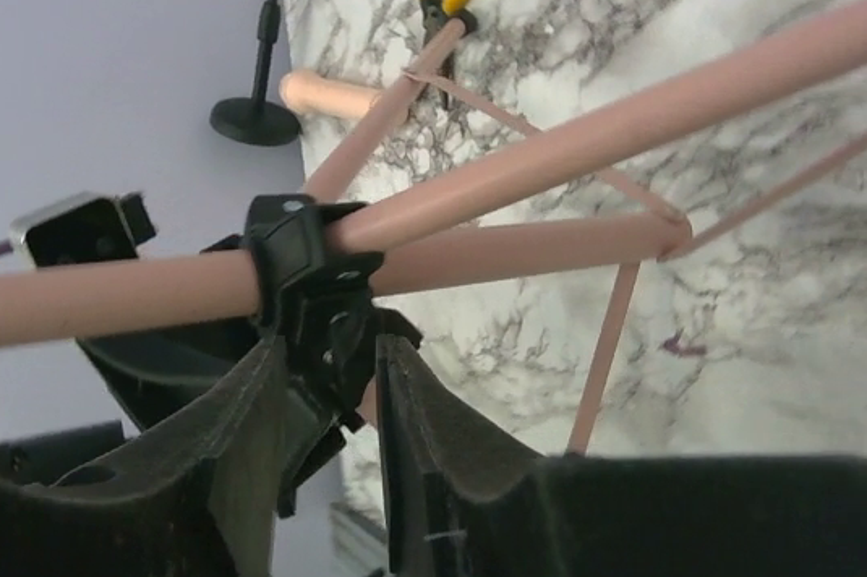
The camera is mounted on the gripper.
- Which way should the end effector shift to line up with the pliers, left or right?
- Right, no doubt.
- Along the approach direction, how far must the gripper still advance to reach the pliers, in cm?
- Roughly 36.5 cm.
